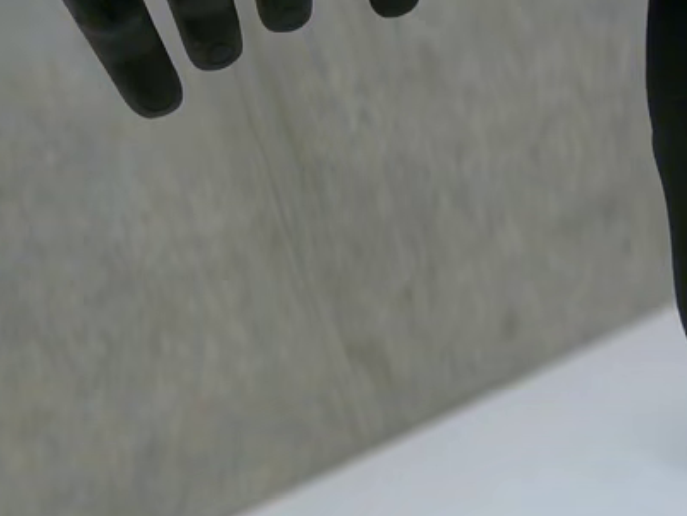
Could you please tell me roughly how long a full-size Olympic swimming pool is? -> About 50 metres
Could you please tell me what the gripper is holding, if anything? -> The gripper doesn't appear to be holding anything.
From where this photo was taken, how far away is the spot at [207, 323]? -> Depth: 27.2 inches.
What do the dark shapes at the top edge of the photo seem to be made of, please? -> They seem to be made of a dark plastic or rubber-like material.
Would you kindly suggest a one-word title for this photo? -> Greyness
